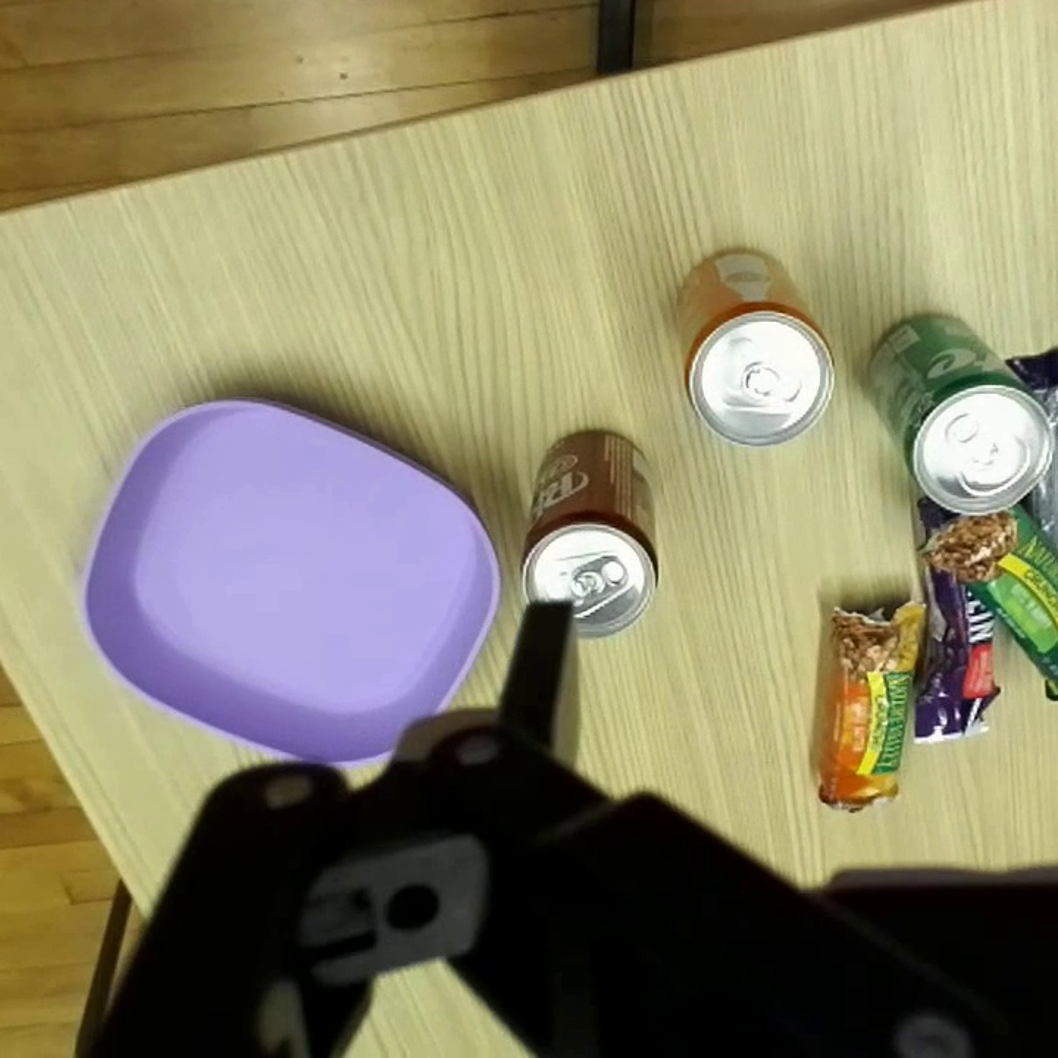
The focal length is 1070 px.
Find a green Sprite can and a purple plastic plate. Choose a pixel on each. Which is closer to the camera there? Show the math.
Green Sprite can: at (966, 416), depth ≈ 41.2 cm
Purple plastic plate: at (293, 567), depth ≈ 54.3 cm
Comparison: 41.2 < 54.3
Closer: green Sprite can
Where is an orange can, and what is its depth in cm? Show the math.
Position in the image: (756, 343)
Opposite edges: (687, 381), (808, 316)
Apparent size = √((808 − 687)² + (381 − 316)²) = 137 px
True size ≈ 5.1 cm
Distance from the camera = focal length × true size ÷ apparent size = 1070 × 5.1 ÷ 137 = 39.8 cm
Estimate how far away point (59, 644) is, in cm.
56.0
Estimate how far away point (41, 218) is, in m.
0.468
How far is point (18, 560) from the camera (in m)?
0.539
